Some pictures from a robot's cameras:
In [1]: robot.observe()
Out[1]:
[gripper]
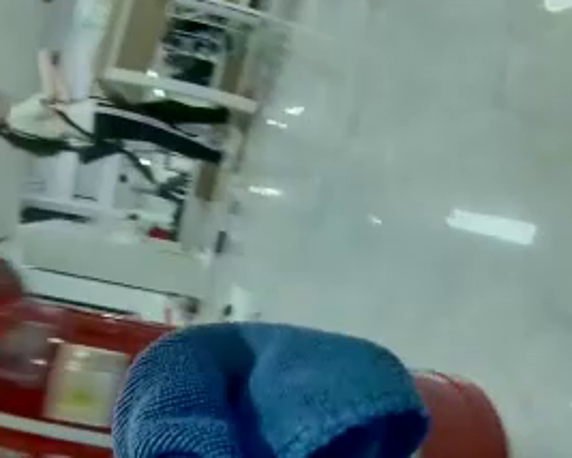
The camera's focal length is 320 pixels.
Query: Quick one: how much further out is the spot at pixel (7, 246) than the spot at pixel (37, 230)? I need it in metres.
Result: It's 0.55 meters farther away.
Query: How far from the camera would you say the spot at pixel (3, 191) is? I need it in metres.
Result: Looks like 3.46 meters.
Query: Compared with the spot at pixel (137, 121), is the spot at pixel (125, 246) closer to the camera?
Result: no
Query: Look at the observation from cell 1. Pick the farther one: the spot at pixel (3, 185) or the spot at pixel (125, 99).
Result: The farther one is the spot at pixel (3, 185).
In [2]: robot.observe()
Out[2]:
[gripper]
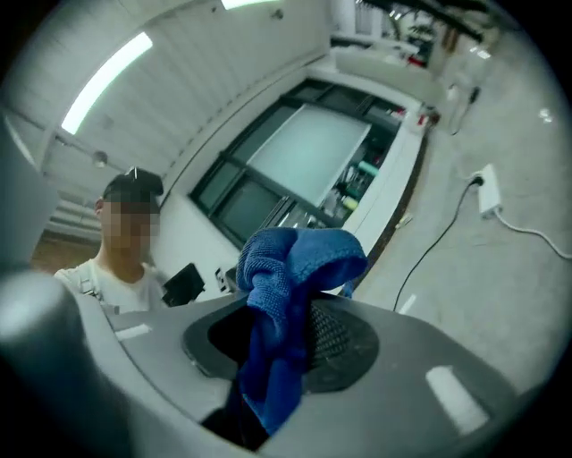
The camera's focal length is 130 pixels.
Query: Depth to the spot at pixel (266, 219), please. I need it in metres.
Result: Maybe 1.58 meters.
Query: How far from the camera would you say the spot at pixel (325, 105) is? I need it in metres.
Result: About 1.68 meters from the camera.
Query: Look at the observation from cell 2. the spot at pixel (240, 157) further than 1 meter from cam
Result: yes
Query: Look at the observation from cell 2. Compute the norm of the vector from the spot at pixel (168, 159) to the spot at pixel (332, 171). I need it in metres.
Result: 2.37 meters or so.
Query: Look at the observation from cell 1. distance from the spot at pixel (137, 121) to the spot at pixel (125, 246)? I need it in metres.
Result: They're about 1.59 meters apart.
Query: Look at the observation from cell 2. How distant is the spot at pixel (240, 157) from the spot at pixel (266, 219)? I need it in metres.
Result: Straight line: 1.27 meters.
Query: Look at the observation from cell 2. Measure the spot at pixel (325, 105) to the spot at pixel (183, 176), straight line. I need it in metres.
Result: About 2.51 meters.
